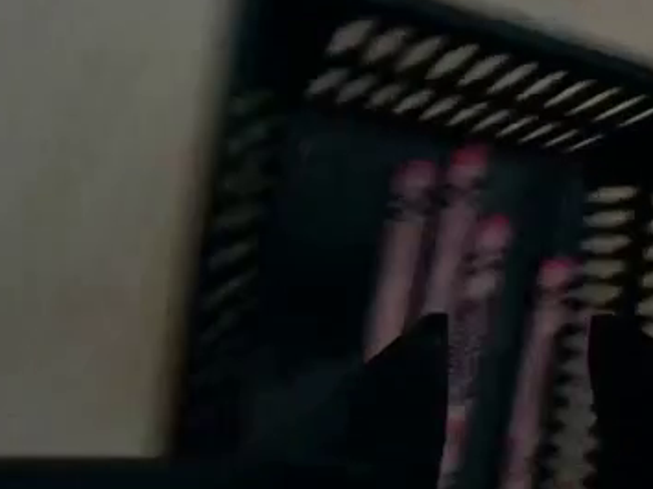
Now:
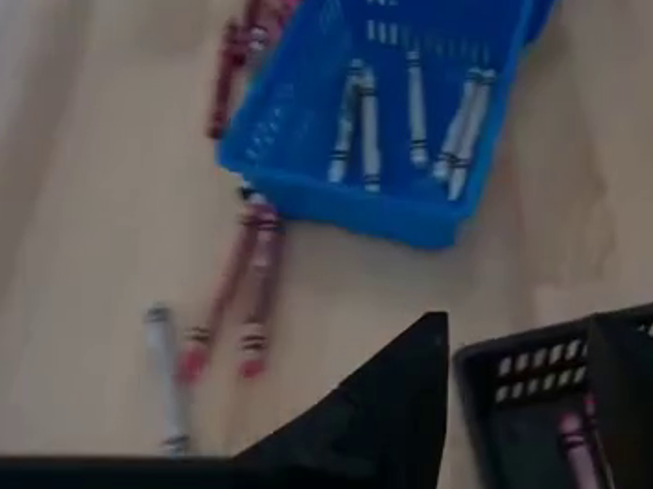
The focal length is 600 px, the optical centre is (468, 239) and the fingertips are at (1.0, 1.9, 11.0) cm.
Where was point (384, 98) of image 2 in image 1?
out of view
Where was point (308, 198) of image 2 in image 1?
out of view
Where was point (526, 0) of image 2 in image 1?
out of view
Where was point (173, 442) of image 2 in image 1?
out of view
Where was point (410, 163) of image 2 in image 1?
out of view
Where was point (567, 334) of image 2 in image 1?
[488, 35]
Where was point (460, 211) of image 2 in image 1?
out of view
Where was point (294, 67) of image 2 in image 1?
out of view
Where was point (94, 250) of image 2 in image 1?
out of view
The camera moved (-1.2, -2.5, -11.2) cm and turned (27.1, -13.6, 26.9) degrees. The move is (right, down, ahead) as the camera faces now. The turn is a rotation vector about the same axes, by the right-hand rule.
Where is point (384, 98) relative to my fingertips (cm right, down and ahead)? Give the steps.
Same point in image 1: out of view, so can't triangulate
Depth: about 34.4 cm
Right of the camera = (x - centre x) * depth / focal length = (384 - 468) * 34.4 / 600 = -4.8 cm
Down from the camera = (y - centre y) * depth / focal length = (98 - 239) * 34.4 / 600 = -8.1 cm
Offset = (right, down, depth) - fingertips = (-4.8, -8.1, 34.4) - (1.0, 1.9, 11.0) = (-5.8, -10.0, 23.4) cm
Between the fingers? no
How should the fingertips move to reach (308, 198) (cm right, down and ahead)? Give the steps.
Same point in image 1: out of view, so can't triangulate
Depth: about 27.0 cm
Right of the camera = (x - centre x) * depth / focal length = (308 - 468) * 27.0 / 600 = -7.2 cm
Down from the camera = (y - centre y) * depth / focal length = (198 - 239) * 27.0 / 600 = -1.8 cm
Offset = (right, down, depth) - fingertips = (-7.2, -1.8, 27.0) - (1.0, 1.9, 11.0) = (-8.2, -3.7, 16.0) cm
Between the fingers? no
